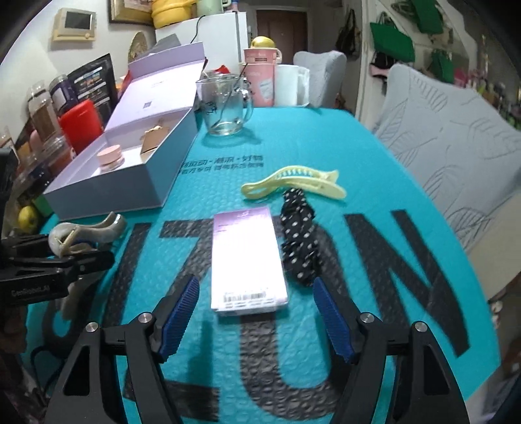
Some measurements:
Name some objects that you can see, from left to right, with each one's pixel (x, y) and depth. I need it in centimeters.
1. lavender open box: [161, 90], 34.3 cm
2. glass measuring cup: [227, 104], 29.4 cm
3. white purple box: [247, 277], 13.2 cm
4. pink cup: [252, 55], 35.0 cm
5. pink cup: [260, 77], 39.2 cm
6. black polka dot scrunchie: [301, 260], 13.9 cm
7. yellow hair clip: [307, 179], 20.3 cm

